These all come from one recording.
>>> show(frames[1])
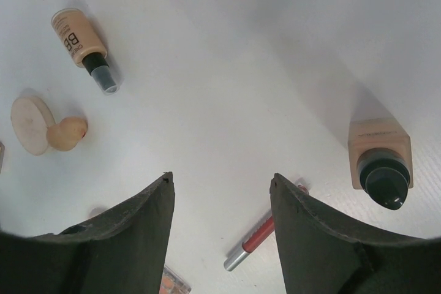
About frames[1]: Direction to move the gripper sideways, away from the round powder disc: right.
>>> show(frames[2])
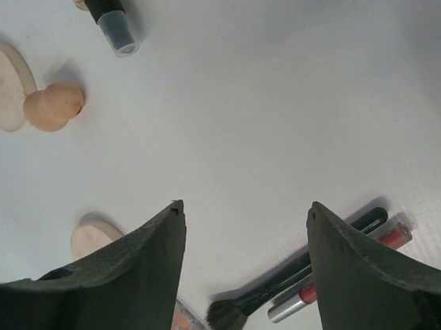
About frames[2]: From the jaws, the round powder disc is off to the left as seen in the photo.
